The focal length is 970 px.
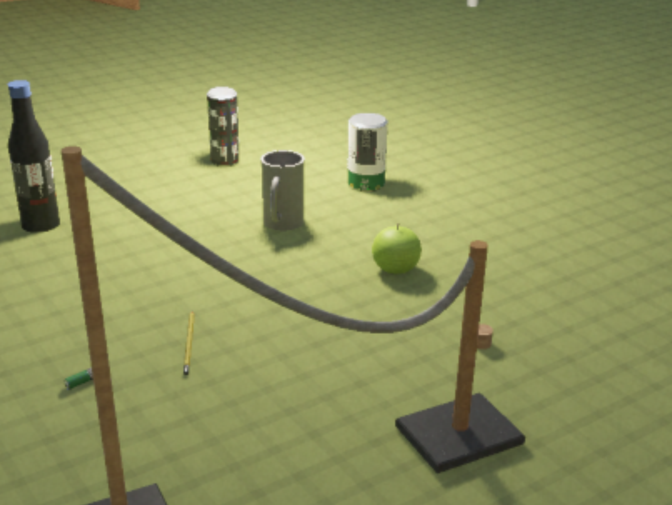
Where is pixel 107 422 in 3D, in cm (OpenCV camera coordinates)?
(-20.5, 15.2, 86.4)

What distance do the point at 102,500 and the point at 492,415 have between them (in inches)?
17.57

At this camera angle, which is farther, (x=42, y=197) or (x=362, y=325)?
(x=42, y=197)

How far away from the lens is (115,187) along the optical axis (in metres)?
0.773

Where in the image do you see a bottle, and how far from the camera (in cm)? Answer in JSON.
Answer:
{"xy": [30, 164], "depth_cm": 148.1}

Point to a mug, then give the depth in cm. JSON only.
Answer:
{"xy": [282, 190], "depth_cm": 152.2}

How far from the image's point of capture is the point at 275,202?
1495 mm

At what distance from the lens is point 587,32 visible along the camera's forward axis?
8.529 ft

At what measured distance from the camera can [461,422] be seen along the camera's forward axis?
3.554 feet

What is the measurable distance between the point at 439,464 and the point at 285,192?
2.010 ft

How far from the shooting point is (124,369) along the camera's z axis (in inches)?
47.72

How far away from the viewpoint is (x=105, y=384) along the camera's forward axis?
0.845m

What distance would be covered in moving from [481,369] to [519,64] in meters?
1.298

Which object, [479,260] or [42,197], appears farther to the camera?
[42,197]

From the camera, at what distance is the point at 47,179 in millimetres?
1508

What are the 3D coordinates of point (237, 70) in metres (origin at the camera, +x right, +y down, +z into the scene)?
(-0.227, -0.418, 2.263)

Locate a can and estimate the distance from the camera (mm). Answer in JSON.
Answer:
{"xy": [367, 152], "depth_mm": 1651}

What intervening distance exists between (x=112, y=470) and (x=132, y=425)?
0.224 metres

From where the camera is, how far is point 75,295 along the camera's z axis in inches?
53.83
